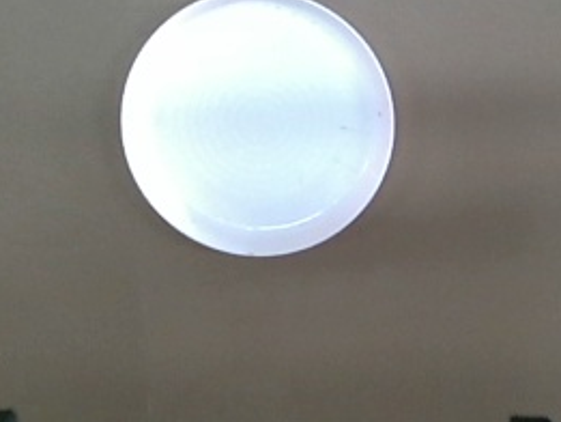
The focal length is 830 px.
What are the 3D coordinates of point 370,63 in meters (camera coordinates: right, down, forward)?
(0.061, -0.099, 0.549)

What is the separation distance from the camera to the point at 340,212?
1.910ft

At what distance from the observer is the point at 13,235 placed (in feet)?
2.027

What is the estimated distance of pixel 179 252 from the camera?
2.012ft

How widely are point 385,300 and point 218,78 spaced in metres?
0.202

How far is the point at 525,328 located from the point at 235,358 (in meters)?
0.216

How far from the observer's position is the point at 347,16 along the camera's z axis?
554 millimetres

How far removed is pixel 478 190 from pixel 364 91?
10.9 centimetres

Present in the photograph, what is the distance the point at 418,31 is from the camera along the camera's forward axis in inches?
21.82

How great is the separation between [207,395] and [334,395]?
9.6cm

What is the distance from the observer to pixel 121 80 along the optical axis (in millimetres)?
578

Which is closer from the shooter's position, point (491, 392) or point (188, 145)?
point (188, 145)

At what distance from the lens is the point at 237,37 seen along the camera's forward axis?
1.840 feet

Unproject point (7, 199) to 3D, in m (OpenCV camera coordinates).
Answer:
(-0.195, -0.010, 0.609)

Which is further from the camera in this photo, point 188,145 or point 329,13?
point 188,145

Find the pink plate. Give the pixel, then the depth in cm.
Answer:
(259, 175), 58.9 cm

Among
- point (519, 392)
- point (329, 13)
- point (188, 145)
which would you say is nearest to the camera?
point (329, 13)

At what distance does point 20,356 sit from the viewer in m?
0.647
